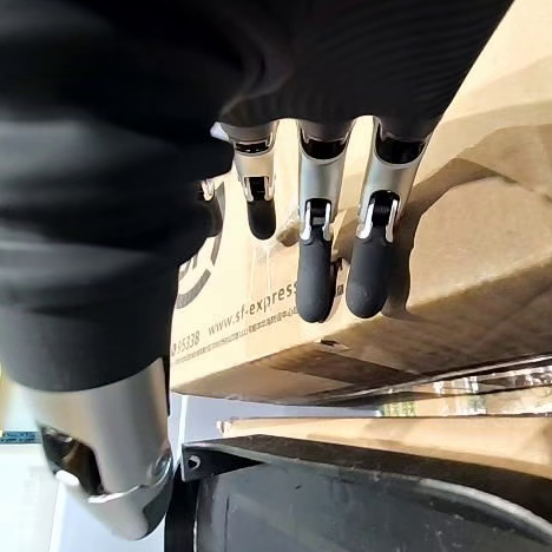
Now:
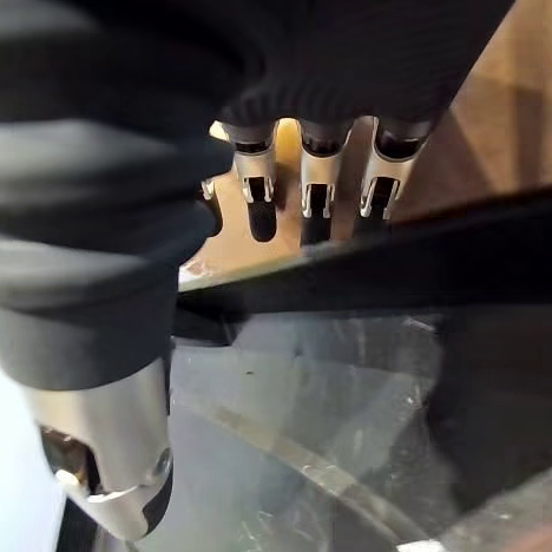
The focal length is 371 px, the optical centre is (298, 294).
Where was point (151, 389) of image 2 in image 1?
on the gripper
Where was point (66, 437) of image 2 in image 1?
on the gripper
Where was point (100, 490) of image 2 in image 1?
on the gripper
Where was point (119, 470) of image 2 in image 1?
on the gripper
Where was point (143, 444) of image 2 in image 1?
on the gripper
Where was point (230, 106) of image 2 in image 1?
on the gripper
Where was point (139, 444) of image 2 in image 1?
on the gripper
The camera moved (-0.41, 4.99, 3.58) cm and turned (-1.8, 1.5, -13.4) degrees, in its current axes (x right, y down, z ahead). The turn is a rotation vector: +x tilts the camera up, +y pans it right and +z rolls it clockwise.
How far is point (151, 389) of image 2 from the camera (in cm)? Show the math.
Same point in image 1: it moves with the camera, so can't triangulate
Depth ≈ 6.7 cm
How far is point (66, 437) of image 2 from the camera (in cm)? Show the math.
Same point in image 1: it moves with the camera, so can't triangulate
Depth ≈ 6.3 cm
